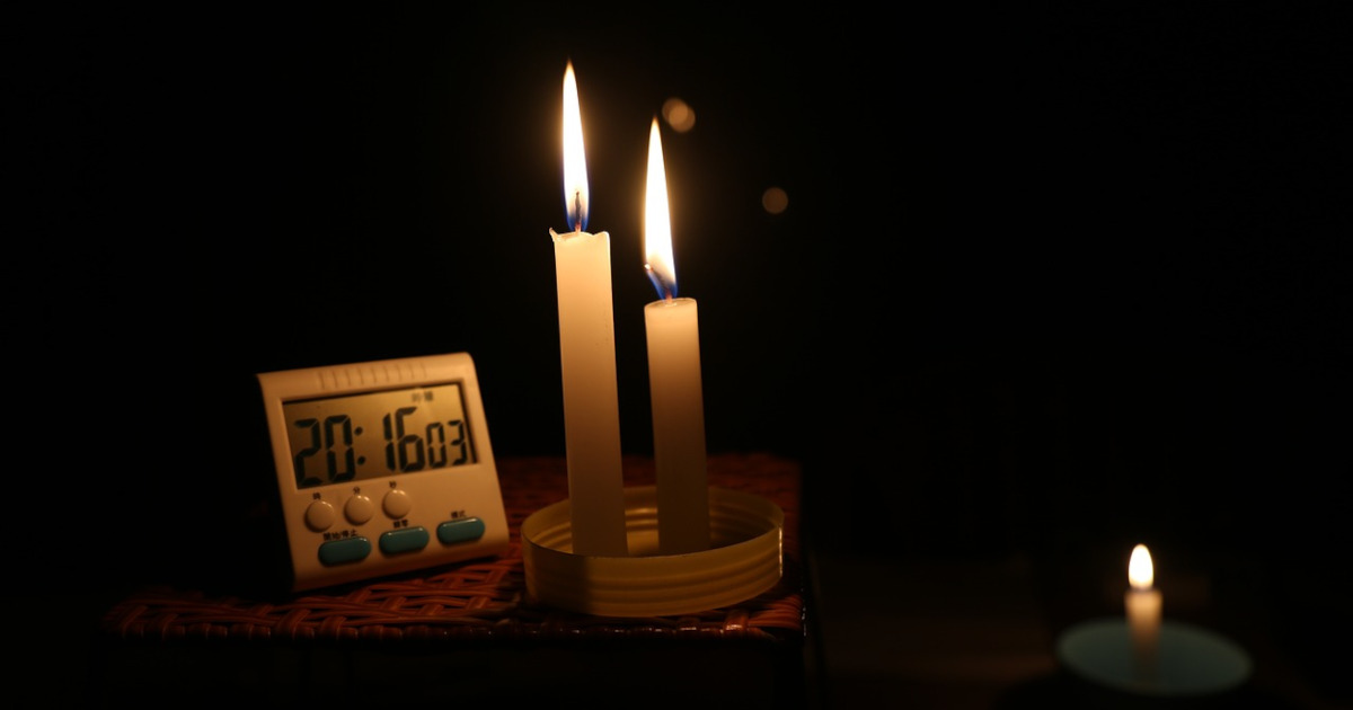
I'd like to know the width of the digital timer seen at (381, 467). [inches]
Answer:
The digital timer seen at (381, 467): about 3.7 in.
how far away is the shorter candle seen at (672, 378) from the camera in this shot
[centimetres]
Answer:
56.1 cm or so.
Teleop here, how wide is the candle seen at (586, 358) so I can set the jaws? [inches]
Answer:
Something like 0.7 in.
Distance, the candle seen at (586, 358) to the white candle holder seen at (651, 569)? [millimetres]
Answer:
Roughly 74 mm in a straight line.
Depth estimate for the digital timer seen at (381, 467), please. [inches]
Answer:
Looks like 24.8 in.
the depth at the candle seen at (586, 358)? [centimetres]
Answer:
The depth is 55.6 cm.
